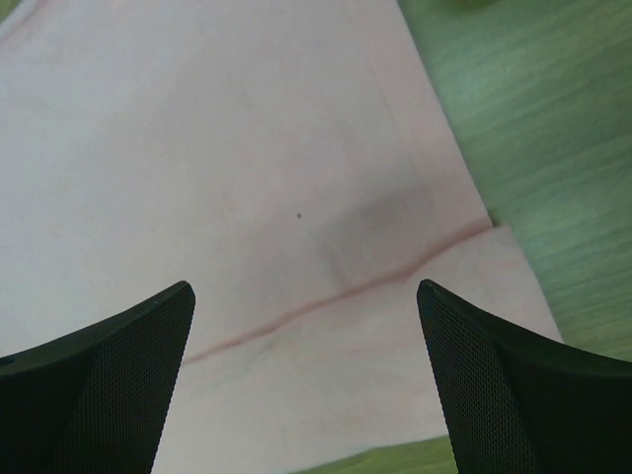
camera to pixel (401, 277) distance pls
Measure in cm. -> About 22.2 cm from the camera.
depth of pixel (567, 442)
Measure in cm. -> Roughly 6.2 cm from the viewpoint.
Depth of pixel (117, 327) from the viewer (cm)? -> It's about 9.9 cm away.
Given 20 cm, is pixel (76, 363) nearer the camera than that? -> Yes
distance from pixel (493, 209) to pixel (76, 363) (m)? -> approx 0.193 m
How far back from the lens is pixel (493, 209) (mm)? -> 203 mm, roughly.
